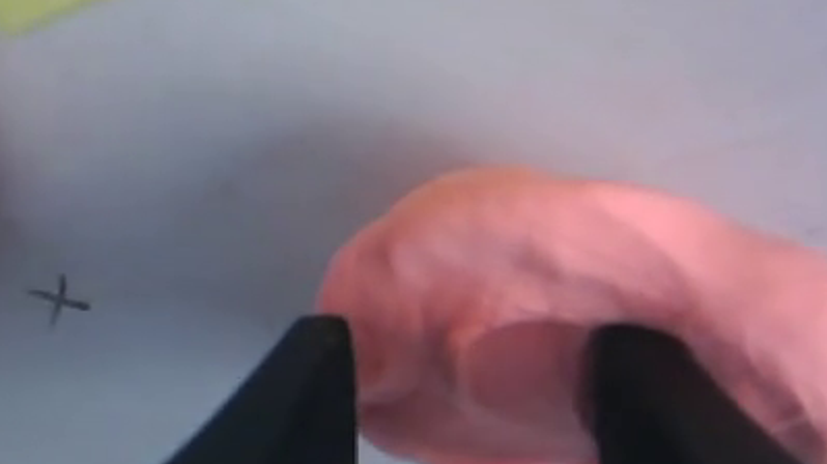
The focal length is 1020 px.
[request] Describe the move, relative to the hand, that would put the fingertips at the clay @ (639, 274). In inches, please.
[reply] 0.7 inches to the right, 0.7 inches up, 0.1 inches back
